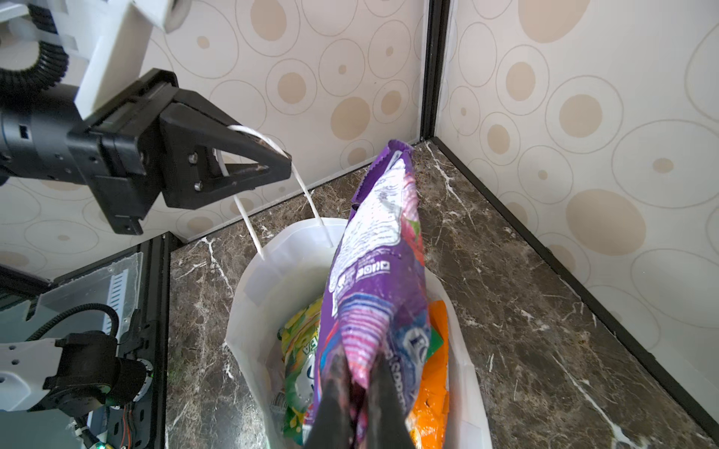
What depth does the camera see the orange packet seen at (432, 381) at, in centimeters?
19.4 centimeters

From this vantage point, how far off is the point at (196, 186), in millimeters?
177 millimeters

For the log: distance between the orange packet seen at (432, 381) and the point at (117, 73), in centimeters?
27.4 centimeters

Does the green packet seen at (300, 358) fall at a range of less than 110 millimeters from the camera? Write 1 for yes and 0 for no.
0

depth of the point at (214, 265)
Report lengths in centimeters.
55.9 centimeters

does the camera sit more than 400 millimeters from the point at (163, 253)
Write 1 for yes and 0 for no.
1

